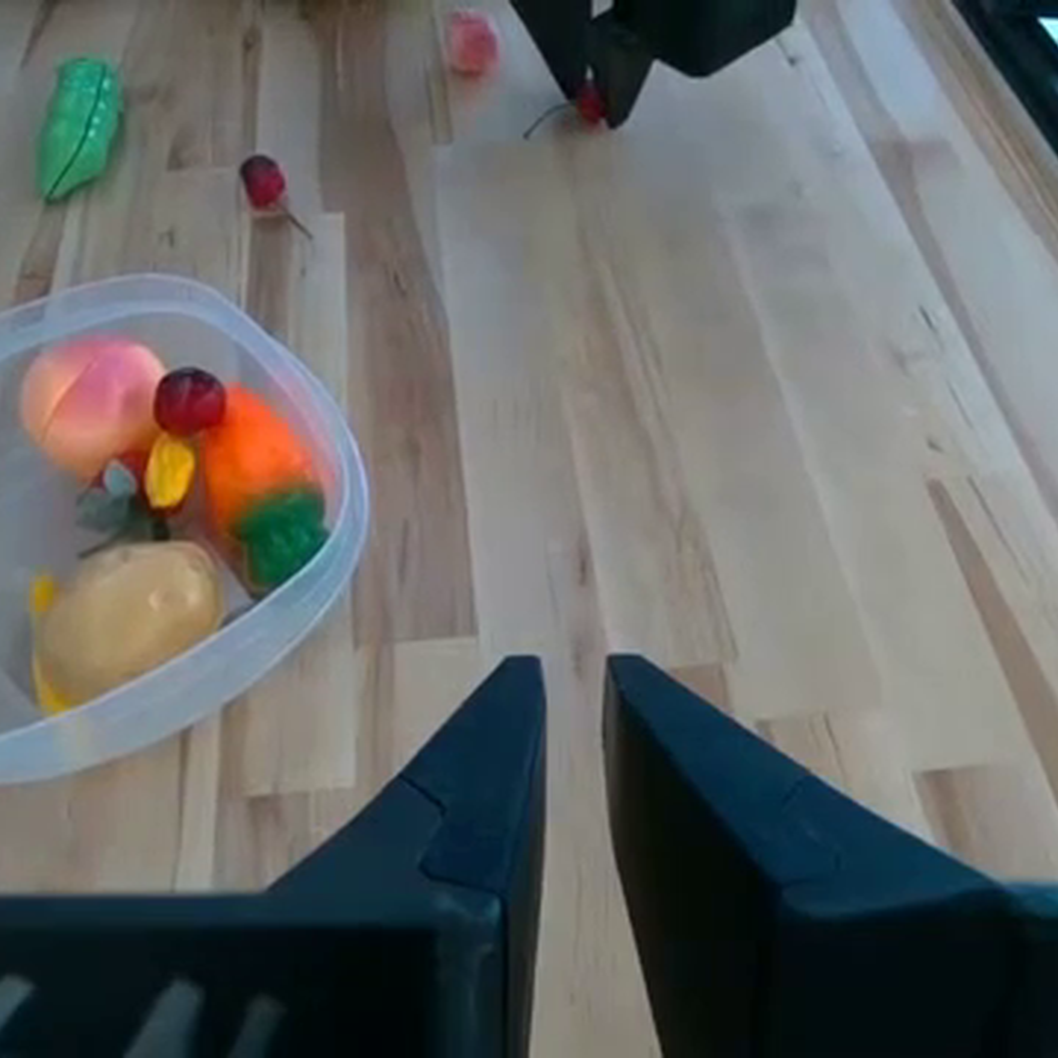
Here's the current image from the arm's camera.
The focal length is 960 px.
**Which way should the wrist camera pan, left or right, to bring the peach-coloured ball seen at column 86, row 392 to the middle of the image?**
left

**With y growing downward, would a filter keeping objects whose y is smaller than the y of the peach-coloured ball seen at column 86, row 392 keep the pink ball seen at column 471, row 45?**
yes

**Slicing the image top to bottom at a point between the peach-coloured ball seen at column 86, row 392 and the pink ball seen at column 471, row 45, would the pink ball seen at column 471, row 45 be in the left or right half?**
right

